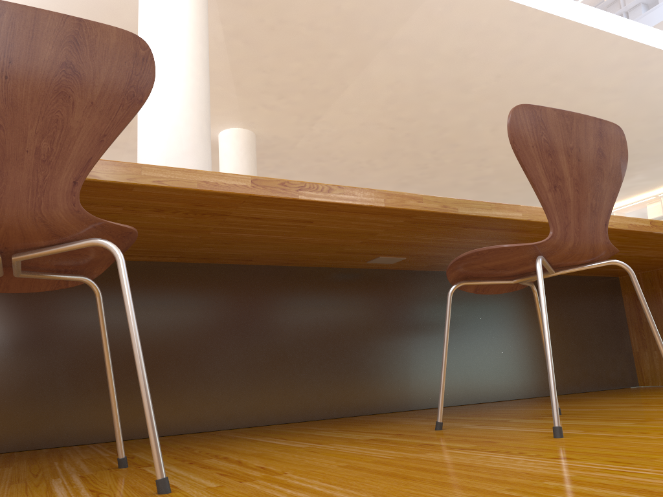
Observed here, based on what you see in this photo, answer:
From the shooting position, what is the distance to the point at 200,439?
160 cm

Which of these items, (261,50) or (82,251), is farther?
(261,50)

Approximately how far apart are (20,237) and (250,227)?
79cm

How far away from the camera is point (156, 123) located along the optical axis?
3.27 m

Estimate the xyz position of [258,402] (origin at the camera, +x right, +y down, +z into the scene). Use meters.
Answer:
(-0.25, 0.52, 1.95)

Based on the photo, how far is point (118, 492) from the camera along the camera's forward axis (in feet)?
2.62

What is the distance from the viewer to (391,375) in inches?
87.4

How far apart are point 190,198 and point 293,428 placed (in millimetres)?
835

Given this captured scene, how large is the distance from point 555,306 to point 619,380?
520mm

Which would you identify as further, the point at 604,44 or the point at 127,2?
the point at 604,44

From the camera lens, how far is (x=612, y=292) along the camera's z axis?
294cm

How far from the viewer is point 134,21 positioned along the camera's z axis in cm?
463

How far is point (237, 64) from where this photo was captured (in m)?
5.30

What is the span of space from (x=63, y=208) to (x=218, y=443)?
82cm

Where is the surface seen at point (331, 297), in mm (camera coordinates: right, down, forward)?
(1, 186, 2180)

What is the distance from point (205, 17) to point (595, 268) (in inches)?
107

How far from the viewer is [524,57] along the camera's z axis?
5.52 meters

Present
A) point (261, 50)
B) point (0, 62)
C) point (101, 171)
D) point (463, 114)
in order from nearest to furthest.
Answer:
point (0, 62) < point (101, 171) < point (261, 50) < point (463, 114)

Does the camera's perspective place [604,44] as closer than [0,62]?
No

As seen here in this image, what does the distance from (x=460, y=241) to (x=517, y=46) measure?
4.11 metres

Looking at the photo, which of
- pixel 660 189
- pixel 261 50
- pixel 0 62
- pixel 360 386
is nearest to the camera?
pixel 0 62

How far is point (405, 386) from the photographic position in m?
2.24

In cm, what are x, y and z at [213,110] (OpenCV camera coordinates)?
(-125, -146, 608)
